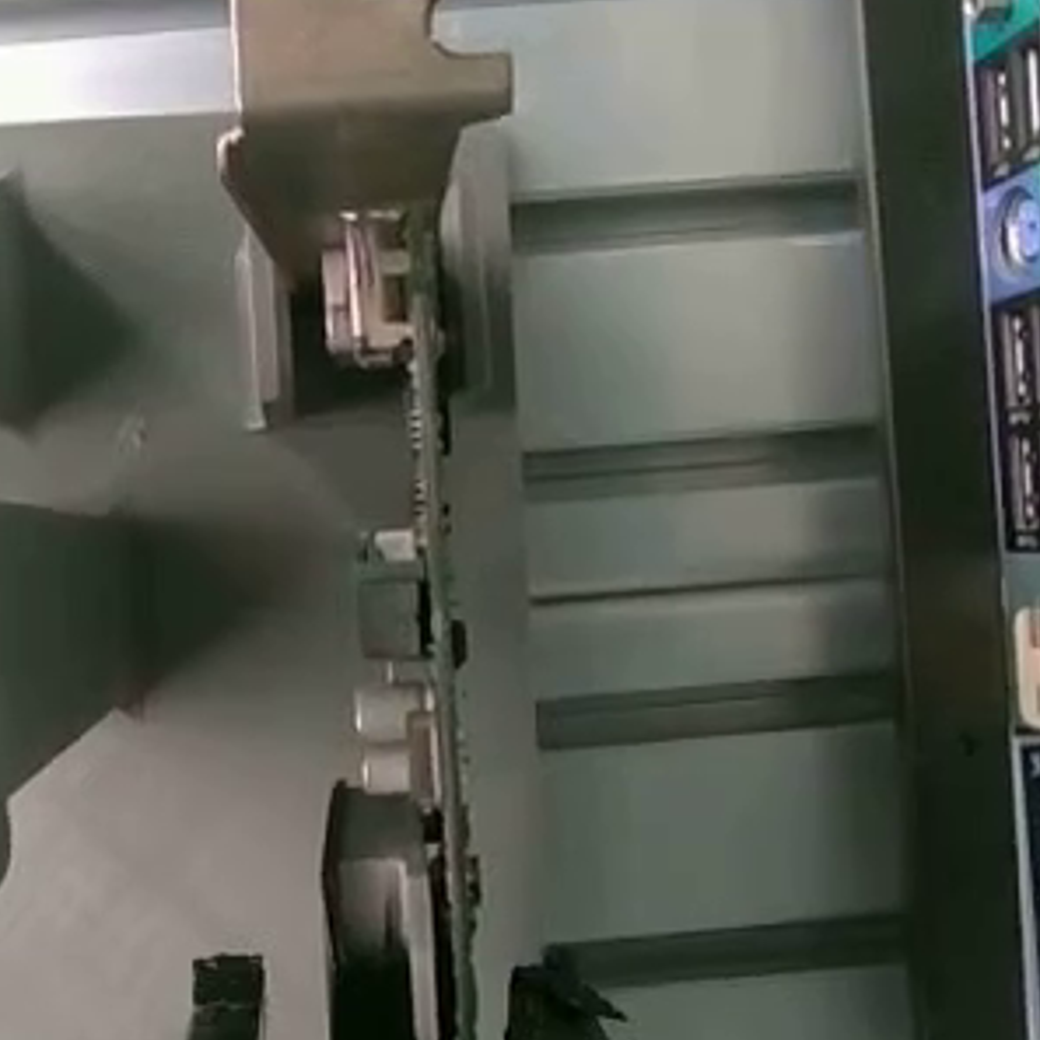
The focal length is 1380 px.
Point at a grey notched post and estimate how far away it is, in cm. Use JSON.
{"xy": [351, 71], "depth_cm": 9.4}
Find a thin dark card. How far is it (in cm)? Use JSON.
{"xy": [425, 600], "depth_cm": 14.5}
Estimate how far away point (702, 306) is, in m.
0.221
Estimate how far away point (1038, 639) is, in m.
0.196
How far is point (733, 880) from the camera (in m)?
0.223
